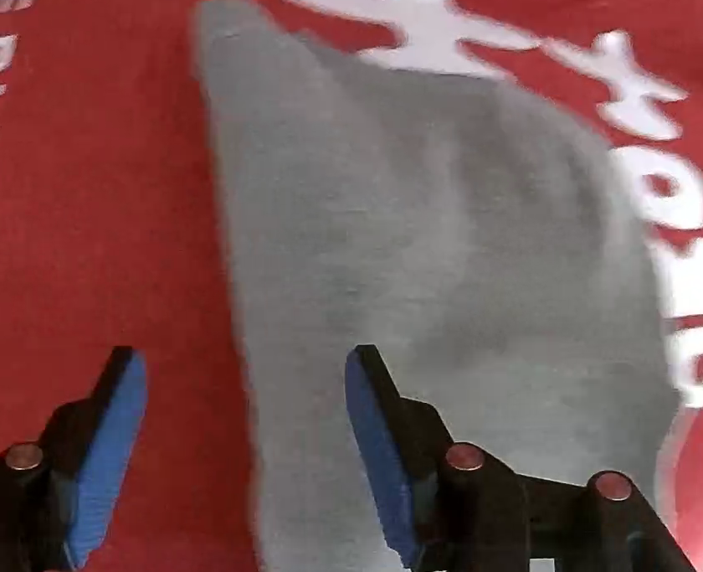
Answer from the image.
> Is pixel <636, 167> nearer to the point the photo was taken from than pixel <540, 414>?
No
> Is pixel <514, 7> nearer to the point the photo was taken from than pixel <137, 523>?
No
> Is pixel <172, 69> nearer to the point the photo was taken from than pixel <573, 373>?
No
